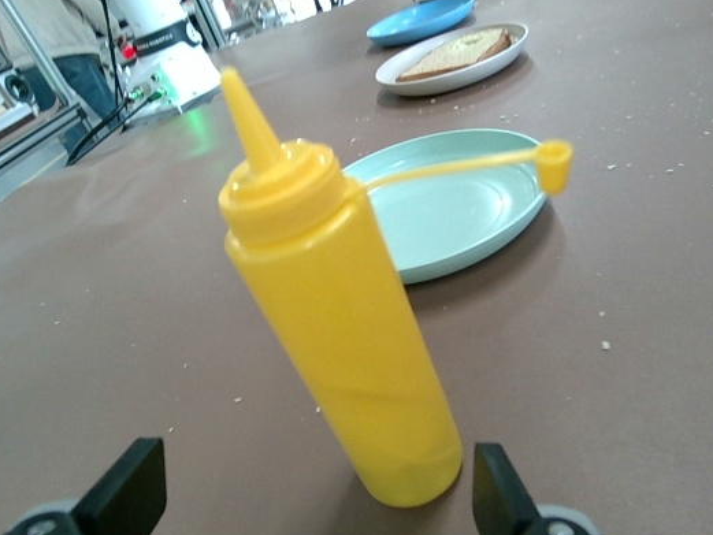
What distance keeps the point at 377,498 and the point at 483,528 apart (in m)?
0.098

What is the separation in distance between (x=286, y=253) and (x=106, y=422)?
254 millimetres

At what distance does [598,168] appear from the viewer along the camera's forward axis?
385 millimetres

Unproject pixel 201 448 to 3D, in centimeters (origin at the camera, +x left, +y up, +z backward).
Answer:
(8.5, -9.9, -29.0)

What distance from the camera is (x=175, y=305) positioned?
0.427m

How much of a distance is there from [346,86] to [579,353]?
63.9 centimetres

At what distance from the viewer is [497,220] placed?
36.2cm

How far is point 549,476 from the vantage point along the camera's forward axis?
21.4 cm

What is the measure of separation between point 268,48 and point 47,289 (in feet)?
3.328

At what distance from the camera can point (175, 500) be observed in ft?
0.877

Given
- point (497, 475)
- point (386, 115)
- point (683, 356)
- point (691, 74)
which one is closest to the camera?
point (497, 475)

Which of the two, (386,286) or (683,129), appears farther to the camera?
(683,129)

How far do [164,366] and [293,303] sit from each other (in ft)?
0.789

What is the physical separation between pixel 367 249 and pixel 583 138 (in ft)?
1.116

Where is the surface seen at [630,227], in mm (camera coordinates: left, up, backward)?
(-166, 24, -319)

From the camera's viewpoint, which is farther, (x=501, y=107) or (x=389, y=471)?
(x=501, y=107)

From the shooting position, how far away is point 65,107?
1887 millimetres

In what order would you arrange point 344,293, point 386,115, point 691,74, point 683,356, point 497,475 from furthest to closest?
point 386,115
point 691,74
point 683,356
point 344,293
point 497,475

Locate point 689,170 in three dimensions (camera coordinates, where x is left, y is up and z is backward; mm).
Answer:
(-221, 65, -347)

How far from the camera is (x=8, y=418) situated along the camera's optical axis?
376mm

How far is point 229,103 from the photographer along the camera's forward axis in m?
0.143

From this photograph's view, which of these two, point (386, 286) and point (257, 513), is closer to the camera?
point (386, 286)

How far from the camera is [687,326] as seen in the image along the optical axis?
0.249 metres
